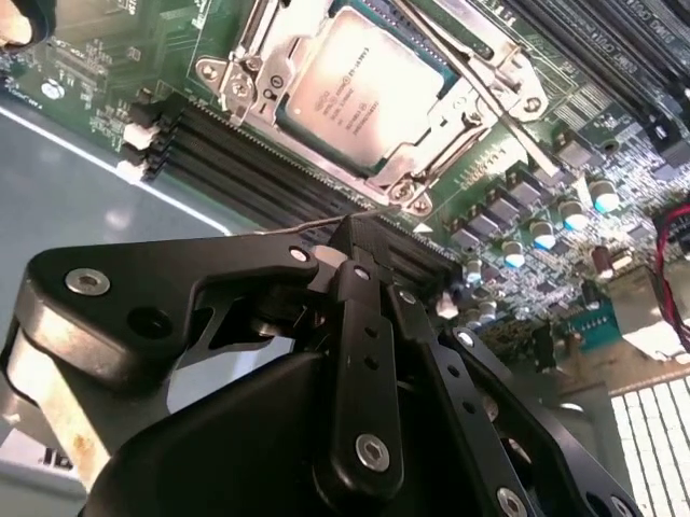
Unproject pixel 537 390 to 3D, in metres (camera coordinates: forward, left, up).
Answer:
(0.219, -0.100, -0.069)

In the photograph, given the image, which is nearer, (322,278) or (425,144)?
(322,278)

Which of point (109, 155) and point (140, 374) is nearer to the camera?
point (140, 374)

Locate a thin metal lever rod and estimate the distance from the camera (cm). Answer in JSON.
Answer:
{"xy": [474, 75], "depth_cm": 12.7}

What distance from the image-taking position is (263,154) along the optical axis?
167mm

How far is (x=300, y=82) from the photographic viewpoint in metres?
0.137

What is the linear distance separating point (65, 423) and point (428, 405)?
0.204 ft

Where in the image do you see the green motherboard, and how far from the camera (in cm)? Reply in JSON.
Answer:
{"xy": [539, 215], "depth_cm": 16.6}

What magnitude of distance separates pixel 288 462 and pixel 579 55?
12.9 centimetres

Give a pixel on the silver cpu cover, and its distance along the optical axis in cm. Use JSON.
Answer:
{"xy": [447, 117], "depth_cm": 13.8}

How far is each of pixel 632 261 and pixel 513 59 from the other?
0.339 feet

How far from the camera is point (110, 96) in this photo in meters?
0.163

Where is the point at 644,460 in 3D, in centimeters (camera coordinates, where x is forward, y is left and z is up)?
(16.5, -11.8, -7.9)

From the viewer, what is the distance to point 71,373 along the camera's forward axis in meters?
0.064

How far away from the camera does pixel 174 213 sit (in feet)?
0.613

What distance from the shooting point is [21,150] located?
0.166 m

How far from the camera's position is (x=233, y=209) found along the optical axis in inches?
7.64

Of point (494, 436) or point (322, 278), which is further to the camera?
point (322, 278)

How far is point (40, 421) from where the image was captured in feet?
0.242

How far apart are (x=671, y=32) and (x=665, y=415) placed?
0.456 feet
